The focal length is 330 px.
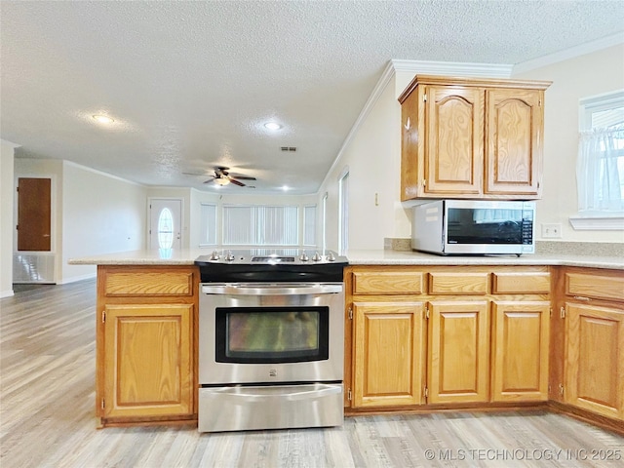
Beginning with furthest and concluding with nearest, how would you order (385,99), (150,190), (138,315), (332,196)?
1. (150,190)
2. (332,196)
3. (385,99)
4. (138,315)

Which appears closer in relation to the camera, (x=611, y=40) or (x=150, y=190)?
(x=611, y=40)

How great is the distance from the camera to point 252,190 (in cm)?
926

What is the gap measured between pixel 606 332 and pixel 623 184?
116 cm

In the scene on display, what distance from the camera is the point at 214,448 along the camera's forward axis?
159 cm

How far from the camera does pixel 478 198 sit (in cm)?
215

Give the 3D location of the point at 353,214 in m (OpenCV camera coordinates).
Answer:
(0.50, -0.24, 4.03)

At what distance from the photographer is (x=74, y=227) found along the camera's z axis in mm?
6242

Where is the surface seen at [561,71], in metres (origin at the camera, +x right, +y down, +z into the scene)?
(1.83, -1.19, 2.45)

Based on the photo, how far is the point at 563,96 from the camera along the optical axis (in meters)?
2.44

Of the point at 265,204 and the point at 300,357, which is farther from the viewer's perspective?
the point at 265,204

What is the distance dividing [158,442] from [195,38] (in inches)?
93.9

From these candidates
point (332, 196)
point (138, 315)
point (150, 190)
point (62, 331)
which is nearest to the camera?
point (138, 315)

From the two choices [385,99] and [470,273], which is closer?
[470,273]

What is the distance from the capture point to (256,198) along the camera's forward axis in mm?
10109

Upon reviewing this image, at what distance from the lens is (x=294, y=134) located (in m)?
4.20

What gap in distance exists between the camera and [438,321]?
72.1 inches

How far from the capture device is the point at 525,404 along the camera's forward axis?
1.91 meters

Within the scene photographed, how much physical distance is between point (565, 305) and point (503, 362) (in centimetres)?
46

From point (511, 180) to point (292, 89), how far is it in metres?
1.90

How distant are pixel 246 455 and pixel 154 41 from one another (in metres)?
2.53

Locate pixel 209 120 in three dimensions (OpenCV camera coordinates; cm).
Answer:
(-115, -127, 373)

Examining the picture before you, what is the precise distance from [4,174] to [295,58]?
4872mm
